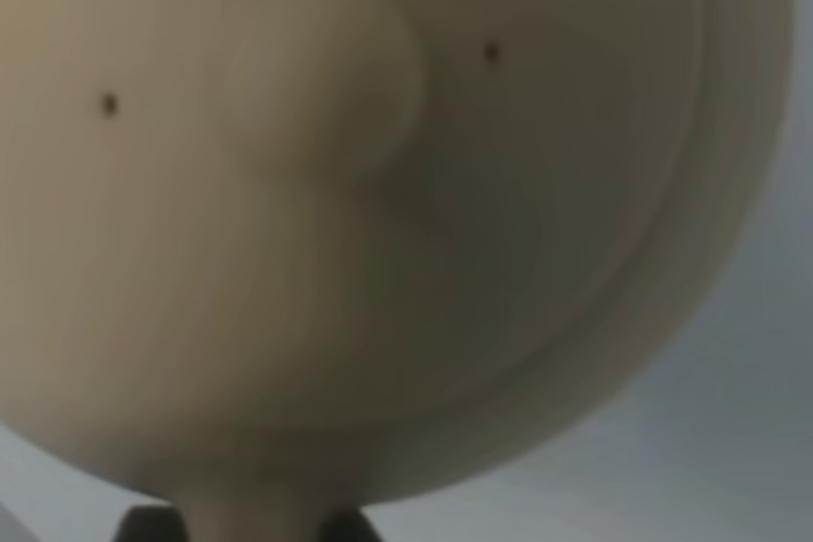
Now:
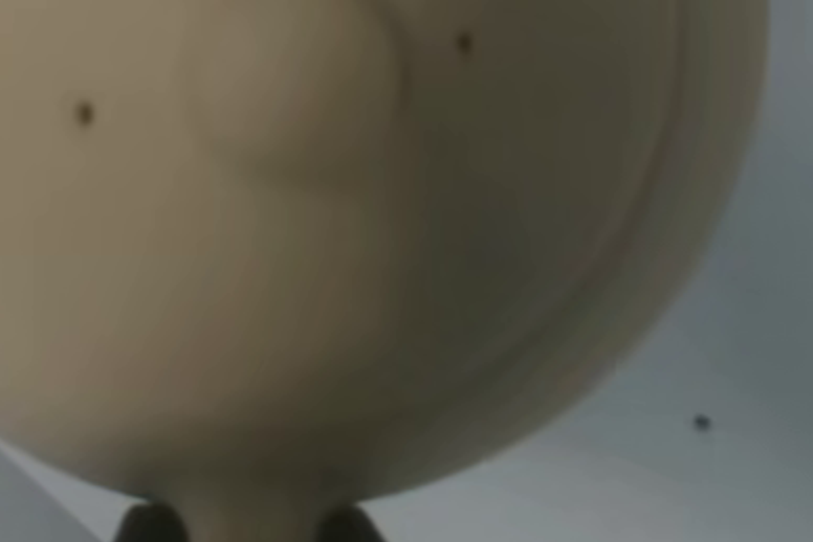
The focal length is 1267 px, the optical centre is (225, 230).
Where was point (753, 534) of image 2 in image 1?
[660, 488]
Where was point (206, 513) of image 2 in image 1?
moved
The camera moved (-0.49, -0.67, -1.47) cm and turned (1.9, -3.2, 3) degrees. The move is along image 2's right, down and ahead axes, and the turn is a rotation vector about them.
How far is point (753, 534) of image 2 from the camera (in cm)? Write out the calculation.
Match in image 1: (660, 488)
Lens distortion: small
Without the rotation = (660, 488) rotated by (-1.9, 3.2, -3) degrees = (759, 512)
Disparity in y = 512 - 534 = -22 px
Pixels from centre = 512 - 230 = 282 px
Depth = (focal length · move down - pixels from centre · move ahead) / disparity = (1267 · (-0.67) - 282 · (-1.47)) / (-22) = (-848.89 - (-414.54)) / (-22) = -434.35 / (-22) = 19.7 cm
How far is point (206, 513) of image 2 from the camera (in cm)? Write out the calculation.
Match in image 1: it moved, so can't triangulate
Estimated depth ≈ 10.8 cm
